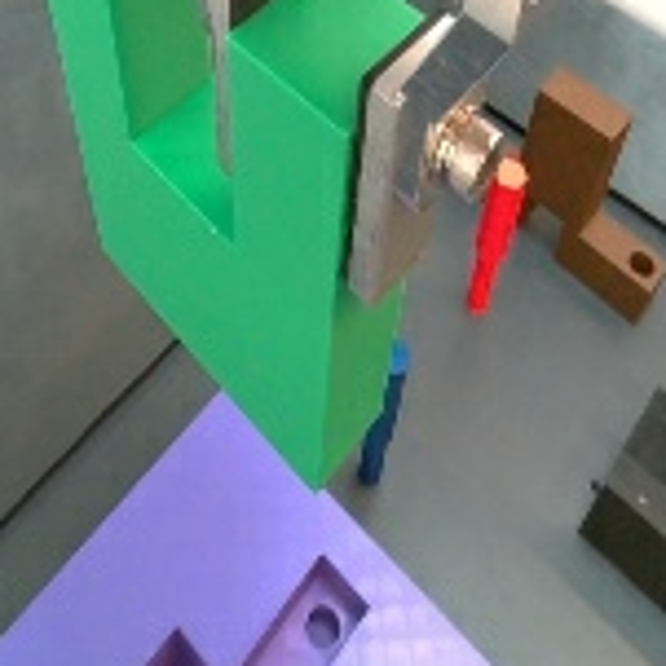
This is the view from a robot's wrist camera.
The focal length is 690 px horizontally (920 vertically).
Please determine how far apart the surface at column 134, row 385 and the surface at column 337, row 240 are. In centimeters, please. The distance is about 37.1 cm.
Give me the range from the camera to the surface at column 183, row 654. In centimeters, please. That's 37.0 cm.
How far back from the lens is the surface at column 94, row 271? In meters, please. That's 0.457 m.
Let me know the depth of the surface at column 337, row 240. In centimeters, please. The surface at column 337, row 240 sits about 14.1 cm away.
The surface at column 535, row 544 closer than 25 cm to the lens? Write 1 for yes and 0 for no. 0
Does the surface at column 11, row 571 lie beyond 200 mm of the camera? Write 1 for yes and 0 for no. 1
